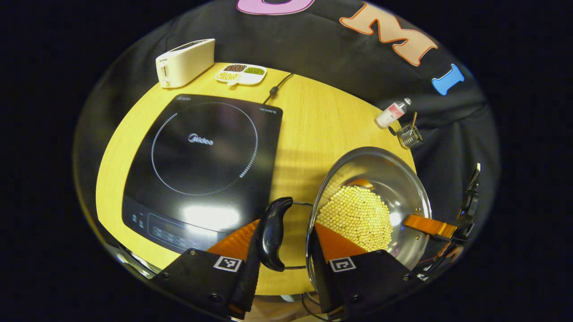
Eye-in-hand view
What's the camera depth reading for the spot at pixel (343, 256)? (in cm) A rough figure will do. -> 7 centimeters.
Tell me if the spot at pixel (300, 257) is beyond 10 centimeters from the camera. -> Yep.
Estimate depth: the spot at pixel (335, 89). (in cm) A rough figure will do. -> 48 centimeters.
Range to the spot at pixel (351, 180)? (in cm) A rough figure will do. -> 20 centimeters.
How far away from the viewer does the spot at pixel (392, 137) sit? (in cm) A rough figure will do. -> 46 centimeters.
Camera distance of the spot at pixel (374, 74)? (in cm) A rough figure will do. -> 37 centimeters.
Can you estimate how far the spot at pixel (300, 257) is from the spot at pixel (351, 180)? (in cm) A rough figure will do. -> 18 centimeters.
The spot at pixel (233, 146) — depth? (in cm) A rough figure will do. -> 22 centimeters.
